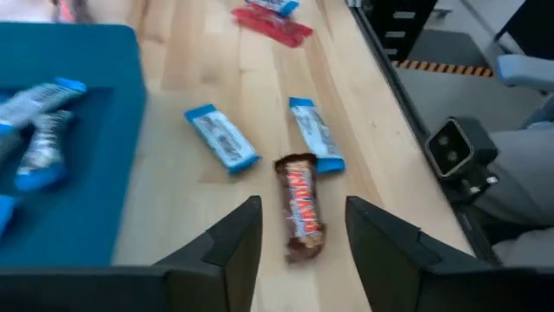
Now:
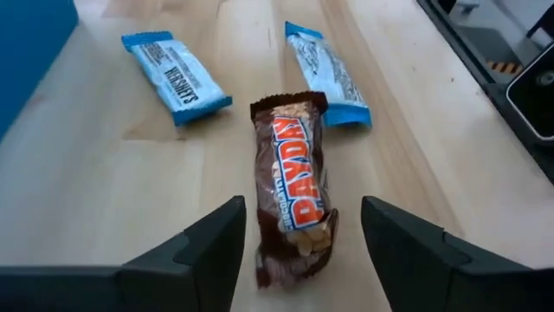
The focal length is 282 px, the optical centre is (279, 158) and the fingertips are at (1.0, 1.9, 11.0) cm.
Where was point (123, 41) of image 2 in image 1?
[185, 115]
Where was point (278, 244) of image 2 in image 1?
[296, 243]
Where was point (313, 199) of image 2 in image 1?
[314, 220]
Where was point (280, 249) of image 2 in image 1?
[297, 245]
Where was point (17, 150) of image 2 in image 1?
[138, 192]
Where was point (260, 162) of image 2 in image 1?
[284, 200]
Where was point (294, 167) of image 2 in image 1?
[303, 203]
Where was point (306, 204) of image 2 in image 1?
[310, 222]
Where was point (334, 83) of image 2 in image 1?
[321, 143]
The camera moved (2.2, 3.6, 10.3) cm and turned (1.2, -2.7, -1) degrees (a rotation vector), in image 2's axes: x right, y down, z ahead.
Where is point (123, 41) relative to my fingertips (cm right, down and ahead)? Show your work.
Match in image 1: (185, 115)
Lens distortion: small
Without the rotation = (185, 115) rotated by (-1.2, 2.7, 1) degrees = (200, 120)
Parallax in y = 120 - 41 = 79 px
Pixels from centre = 120 - 158 = -38 px
Depth = (focal length × move down - pixels from centre × move ahead) / parallax = (282 × 3.6 - (-38) × 10.3) / 79 = (1015.2 - (-391.4)) / 79 = 1406.6 / 79 = 17.8 cm
Right of the camera ≈ -10.0 cm
Down from the camera ≈ -7.5 cm
Offset = (right, down, depth) - fingertips = (-10.0, -7.5, 17.8) - (1.0, 1.9, 11.0) = (-11.0, -9.4, 6.8) cm
If I closed now, would that point be between the fingertips? no
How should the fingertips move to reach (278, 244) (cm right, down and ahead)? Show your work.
Match in image 1: (296, 243)
Lens distortion: small
Without the rotation = (296, 243) rotated by (-1.2, 2.7, 1) degrees = (308, 250)
Parallax in x = 308 - 278 = 30 px
Pixels from centre = 308 - 279 = 29 px
Depth = (focal length × move right - pixels from centre × move ahead) / parallax = (282 × 2.2 - 29 × 10.3) / 30 = (620.4 - 298.7) / 30 = 321.7 / 30 = 10.7 cm
Right of the camera = (x - centre x) × depth / focal length = (278 - 279) × 10.7 / 282 = 0.0 cm
Down from the camera = (y - centre y) × depth / focal length = (244 - 158) × 10.7 / 282 = 3.3 cm
Offset = (right, down, depth) - fingertips = (0.0, 3.3, 10.7) - (1.0, 1.9, 11.0) = (-1.0, 1.4, -0.3) cm
If I closed now, would that point be between the fingertips? maybe
